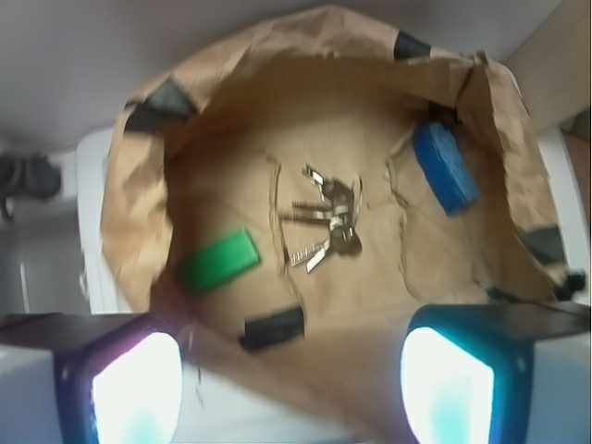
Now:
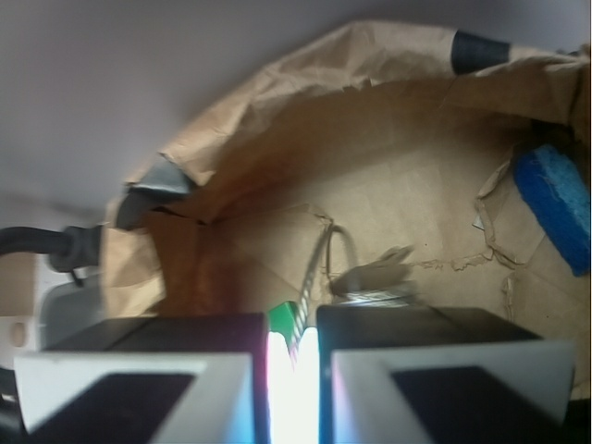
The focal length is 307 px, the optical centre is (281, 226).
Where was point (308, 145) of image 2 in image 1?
[267, 99]
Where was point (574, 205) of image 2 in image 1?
[451, 166]
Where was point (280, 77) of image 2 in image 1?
[272, 34]
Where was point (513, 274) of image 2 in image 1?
[407, 212]
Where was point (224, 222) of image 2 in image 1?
[181, 159]
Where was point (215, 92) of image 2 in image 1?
[203, 36]
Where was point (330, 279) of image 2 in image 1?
[278, 214]
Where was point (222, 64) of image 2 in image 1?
[219, 13]
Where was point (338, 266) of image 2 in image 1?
[283, 204]
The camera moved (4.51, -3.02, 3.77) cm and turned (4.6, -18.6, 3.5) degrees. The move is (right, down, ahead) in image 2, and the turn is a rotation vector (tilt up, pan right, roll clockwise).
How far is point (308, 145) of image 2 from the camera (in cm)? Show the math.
In image 1: (267, 99)
Lens distortion: small
Corrected for the turn = (267, 99) rotated by (-4.6, 18.6, -3.5) degrees = (361, 121)
Parallax in x = 361 - 308 = 53 px
Pixels from centre = 361 - 281 = 80 px
Depth = (focal length * move right - pixels from centre * move ahead) / parallax = (307 * 4.51 - 80 * 3.77) / 53 = (1384.57 - 301.6) / 53 = 1082.97 / 53 = 20.4 cm
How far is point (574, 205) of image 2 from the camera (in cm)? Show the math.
In image 1: (451, 166)
Lens distortion: too large to triangulate
Depth: about 14.2 cm
